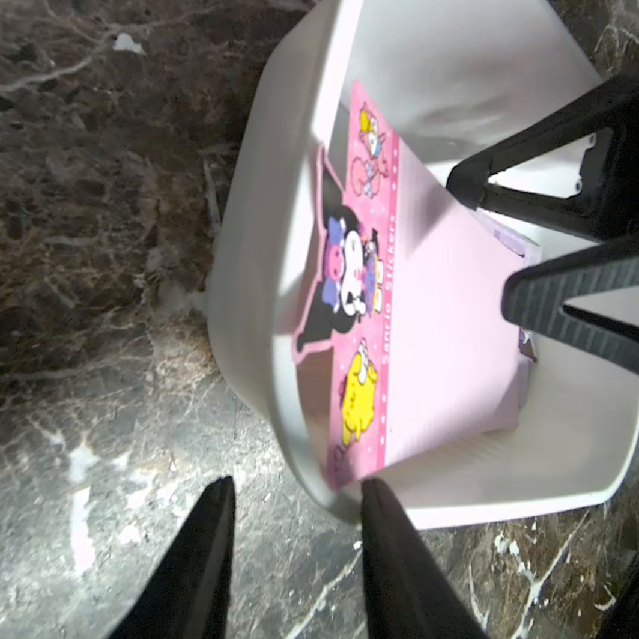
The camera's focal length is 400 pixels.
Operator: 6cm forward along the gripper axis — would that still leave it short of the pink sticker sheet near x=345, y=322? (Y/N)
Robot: N
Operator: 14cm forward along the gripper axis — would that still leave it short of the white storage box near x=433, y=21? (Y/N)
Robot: N
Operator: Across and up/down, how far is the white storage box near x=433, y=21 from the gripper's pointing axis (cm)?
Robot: 5.1 right and 9.6 up
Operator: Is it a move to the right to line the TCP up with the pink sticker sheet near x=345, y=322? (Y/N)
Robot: Y
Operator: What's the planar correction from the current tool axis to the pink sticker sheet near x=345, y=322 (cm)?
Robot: 1.5 right and 2.6 up
